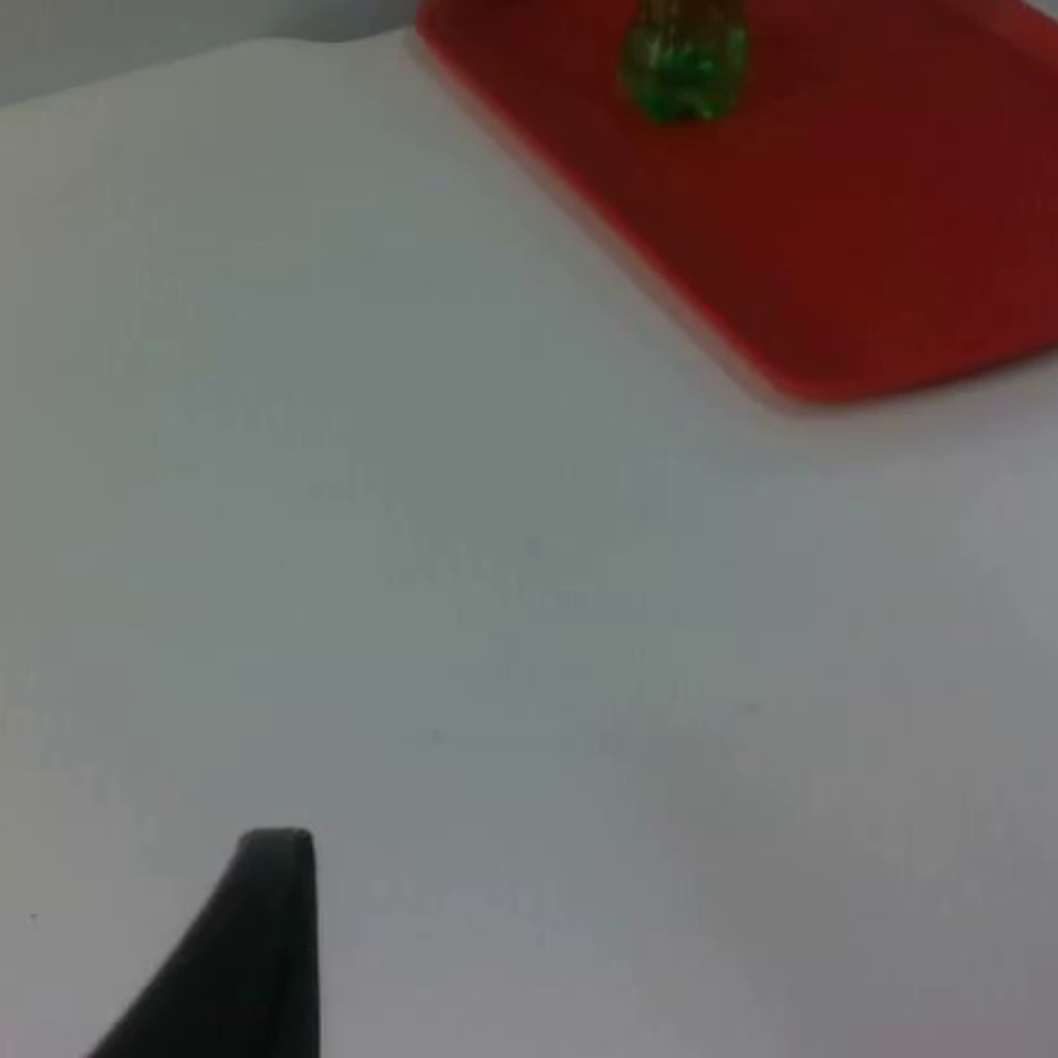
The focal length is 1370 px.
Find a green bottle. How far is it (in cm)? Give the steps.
Pixel: (686, 48)
Opposite edges: (625, 50), (746, 50)
Size in the image = 746 − 625 = 121 px
Physical size ≈ 5.5 cm
Distance = focal length × physical size ÷ size in the image = 1370 × 5.5 ÷ 121 = 62.3 cm
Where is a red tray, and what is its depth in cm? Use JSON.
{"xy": [861, 225], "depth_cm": 59.5}
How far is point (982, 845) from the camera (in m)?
0.412
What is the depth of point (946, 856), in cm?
41.1
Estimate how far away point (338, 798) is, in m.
0.441
